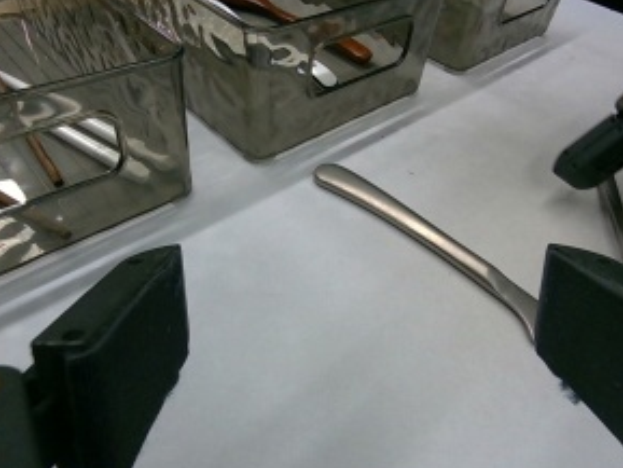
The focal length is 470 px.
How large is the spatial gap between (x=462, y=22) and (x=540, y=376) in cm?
25.9

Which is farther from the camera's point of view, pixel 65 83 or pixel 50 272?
pixel 50 272

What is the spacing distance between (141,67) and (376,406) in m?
0.156

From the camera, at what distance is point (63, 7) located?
0.912 feet

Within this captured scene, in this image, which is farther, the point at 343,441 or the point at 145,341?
the point at 343,441

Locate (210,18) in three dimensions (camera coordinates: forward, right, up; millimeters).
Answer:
(228, -49, 104)

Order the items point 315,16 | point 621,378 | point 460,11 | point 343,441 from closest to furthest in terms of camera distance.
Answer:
1. point 621,378
2. point 343,441
3. point 315,16
4. point 460,11

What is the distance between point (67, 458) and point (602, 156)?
270 millimetres

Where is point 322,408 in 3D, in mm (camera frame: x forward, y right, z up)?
(172, 4, -64)

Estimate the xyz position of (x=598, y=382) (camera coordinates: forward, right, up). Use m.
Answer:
(0.078, 0.049, -0.025)

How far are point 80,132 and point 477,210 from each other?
0.728ft

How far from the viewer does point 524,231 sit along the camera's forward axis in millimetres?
246

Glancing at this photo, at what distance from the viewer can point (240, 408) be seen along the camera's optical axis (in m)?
0.169

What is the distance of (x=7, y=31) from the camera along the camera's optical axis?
0.343m

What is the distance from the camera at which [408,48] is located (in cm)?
29.2

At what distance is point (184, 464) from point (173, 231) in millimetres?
107

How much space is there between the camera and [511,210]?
25.7 centimetres

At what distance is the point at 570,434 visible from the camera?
0.565ft

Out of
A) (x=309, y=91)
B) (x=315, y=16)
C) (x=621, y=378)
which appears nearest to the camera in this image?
(x=621, y=378)

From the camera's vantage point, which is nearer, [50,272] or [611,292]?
[611,292]

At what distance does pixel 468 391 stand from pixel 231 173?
0.530 ft

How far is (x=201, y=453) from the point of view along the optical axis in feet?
0.516

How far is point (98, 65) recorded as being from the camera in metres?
0.276
